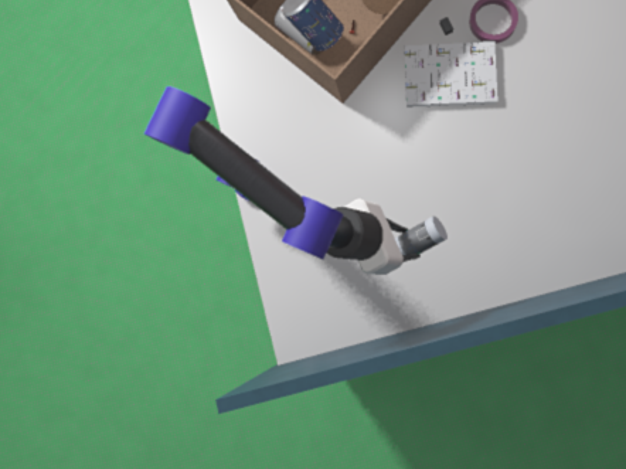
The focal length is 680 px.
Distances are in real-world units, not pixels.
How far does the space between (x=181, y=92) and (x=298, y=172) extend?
60.7 cm

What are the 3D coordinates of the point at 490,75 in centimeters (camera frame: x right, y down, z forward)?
(36.5, -32.5, 136.7)

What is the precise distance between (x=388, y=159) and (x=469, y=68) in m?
0.250

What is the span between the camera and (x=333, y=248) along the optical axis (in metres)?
0.966

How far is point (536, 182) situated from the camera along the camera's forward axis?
135.9 centimetres

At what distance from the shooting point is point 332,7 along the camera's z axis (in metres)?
1.442

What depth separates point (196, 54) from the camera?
228.3cm

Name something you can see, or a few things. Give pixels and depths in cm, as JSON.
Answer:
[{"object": "book", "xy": [451, 74], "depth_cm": 137.8}, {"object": "can", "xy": [313, 19], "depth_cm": 126.3}, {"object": "bottle", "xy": [422, 237], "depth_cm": 113.0}]

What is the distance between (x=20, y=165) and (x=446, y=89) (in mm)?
1583

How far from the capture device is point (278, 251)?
141.6cm

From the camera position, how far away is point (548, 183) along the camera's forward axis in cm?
135.6

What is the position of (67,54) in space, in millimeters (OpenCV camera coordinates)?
(-844, -619, 2343)

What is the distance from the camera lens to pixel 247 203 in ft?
4.703

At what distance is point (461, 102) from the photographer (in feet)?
4.517
